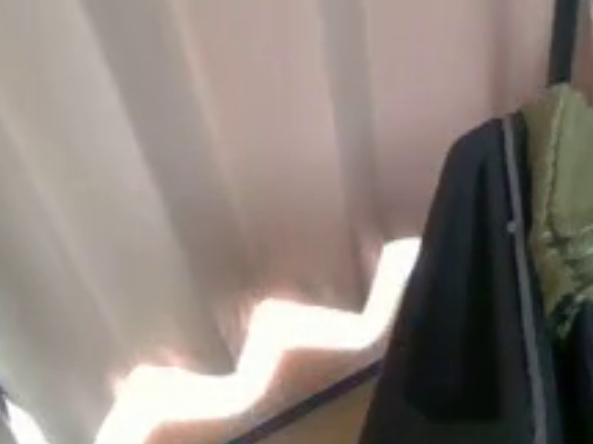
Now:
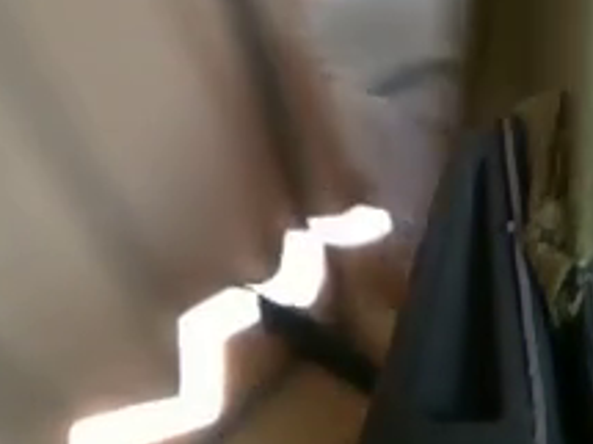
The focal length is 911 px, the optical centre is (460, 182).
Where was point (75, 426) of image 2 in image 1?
[265, 303]
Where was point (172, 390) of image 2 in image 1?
[356, 306]
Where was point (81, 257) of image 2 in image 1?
[328, 151]
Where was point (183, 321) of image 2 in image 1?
[386, 248]
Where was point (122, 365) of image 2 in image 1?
[321, 265]
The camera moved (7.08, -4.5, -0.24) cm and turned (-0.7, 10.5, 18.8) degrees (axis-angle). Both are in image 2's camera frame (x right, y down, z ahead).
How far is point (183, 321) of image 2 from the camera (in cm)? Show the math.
Match in image 1: (386, 248)
Lens distortion: small
Corrected for the turn = (386, 248) rotated by (0.7, -10.5, -18.8) degrees = (241, 287)
Shift in x = 241 - 183 = 58 px
Pixels from centre = 241 - 460 = -219 px
Depth = (focal length · move right - pixels from centre · move ahead) / shift = (911 · 7.08 - (-219) · (-0.24)) / 58 = (6449.88 - 52.56) / 58 = 6397.32 / 58 = 110.3 cm
